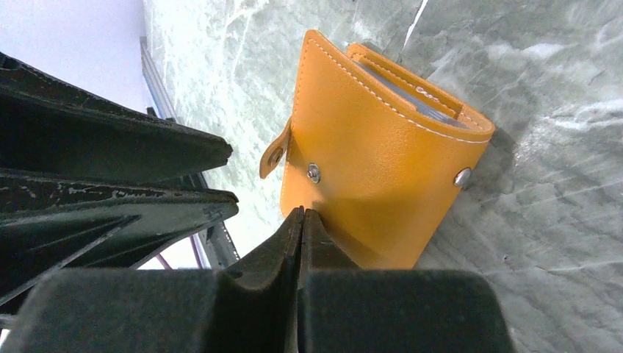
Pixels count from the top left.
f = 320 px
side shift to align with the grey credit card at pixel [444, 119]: 0.04 meters to the right
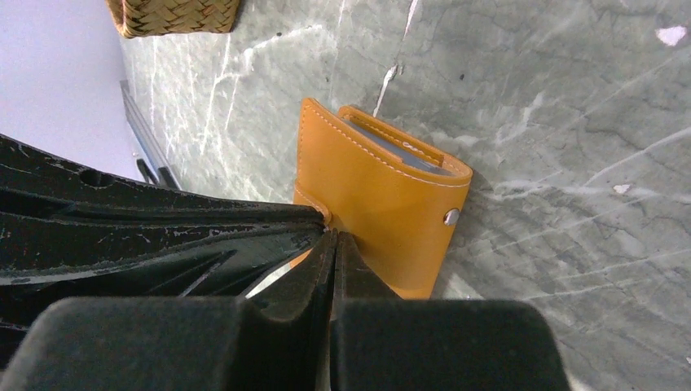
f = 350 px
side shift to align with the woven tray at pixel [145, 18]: 0.10 meters to the left
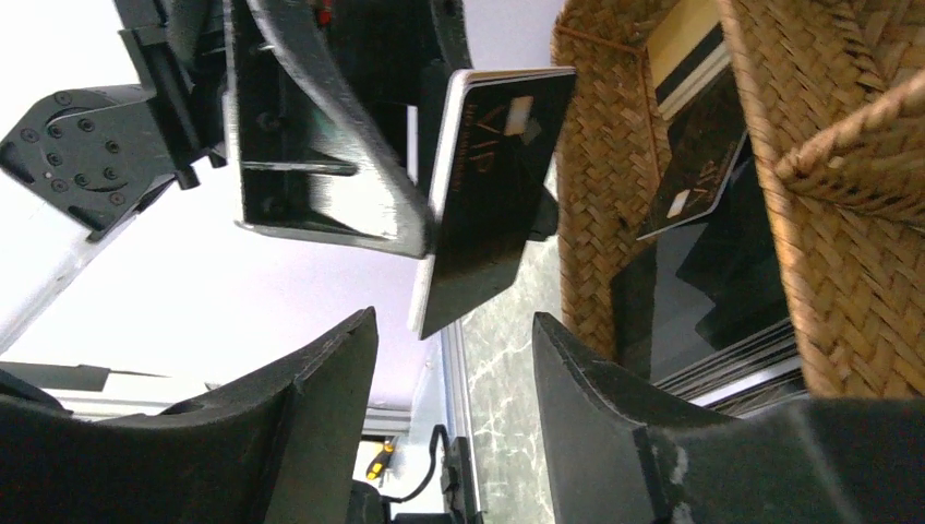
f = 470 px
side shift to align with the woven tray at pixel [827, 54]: 0.12 meters to the right
